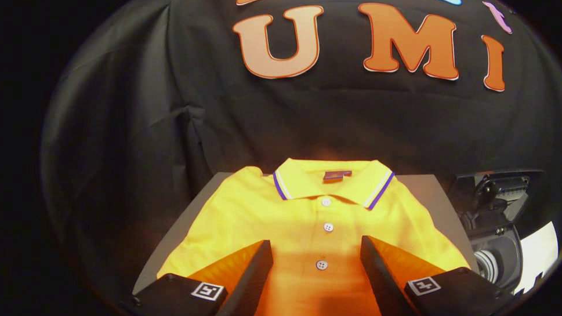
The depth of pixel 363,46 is 45.8 centimeters.
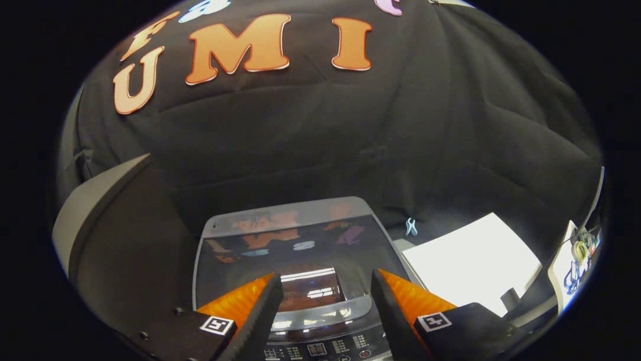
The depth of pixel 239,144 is 65.6 centimeters.
